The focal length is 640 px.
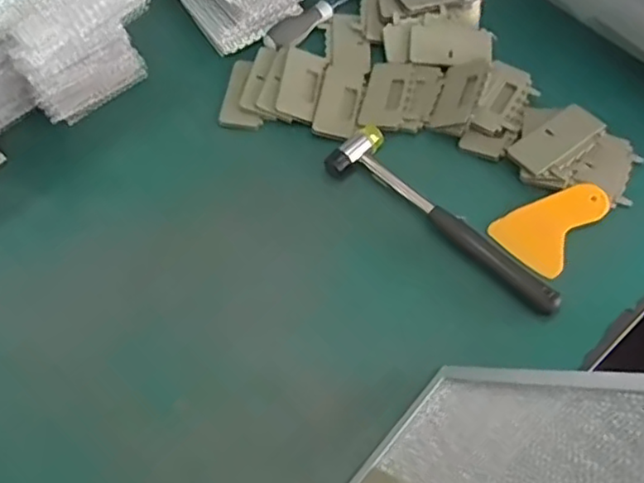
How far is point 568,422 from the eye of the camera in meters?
0.35

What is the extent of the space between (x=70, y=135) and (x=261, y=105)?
19.7 centimetres

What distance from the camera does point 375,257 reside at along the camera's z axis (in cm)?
58.2

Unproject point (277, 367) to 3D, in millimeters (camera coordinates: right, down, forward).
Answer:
(-38, 109, 549)

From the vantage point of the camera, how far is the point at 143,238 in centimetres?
59.2

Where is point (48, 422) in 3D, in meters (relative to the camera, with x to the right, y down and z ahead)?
(-0.225, 0.149, 0.524)

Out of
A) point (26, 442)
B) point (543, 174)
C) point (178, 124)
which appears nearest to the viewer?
point (26, 442)

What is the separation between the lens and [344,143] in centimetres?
61.3

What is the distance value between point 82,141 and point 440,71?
371 millimetres

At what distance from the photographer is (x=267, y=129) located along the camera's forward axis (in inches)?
25.27

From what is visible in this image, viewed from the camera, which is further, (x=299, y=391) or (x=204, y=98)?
(x=204, y=98)

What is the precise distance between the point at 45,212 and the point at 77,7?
21.8cm

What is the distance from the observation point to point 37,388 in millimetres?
536

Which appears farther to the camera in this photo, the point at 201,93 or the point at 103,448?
the point at 201,93

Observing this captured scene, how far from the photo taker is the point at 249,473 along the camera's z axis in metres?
0.51

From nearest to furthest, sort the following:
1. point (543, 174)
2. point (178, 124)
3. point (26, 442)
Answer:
point (26, 442) → point (543, 174) → point (178, 124)

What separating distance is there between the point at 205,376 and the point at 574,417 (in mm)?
311

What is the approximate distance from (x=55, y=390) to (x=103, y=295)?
90 mm

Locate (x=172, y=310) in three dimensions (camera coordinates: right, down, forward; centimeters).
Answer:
(-13.3, 6.2, 56.5)

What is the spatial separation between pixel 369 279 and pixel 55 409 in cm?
29.0

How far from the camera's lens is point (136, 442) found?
1.712ft

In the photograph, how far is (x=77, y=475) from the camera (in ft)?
1.67
